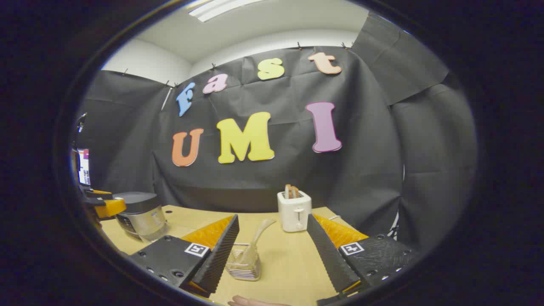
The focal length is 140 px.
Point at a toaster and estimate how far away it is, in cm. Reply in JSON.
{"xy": [294, 210], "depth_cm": 48.6}
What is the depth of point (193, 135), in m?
0.908
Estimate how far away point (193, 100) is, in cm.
95.0
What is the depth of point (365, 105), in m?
0.576
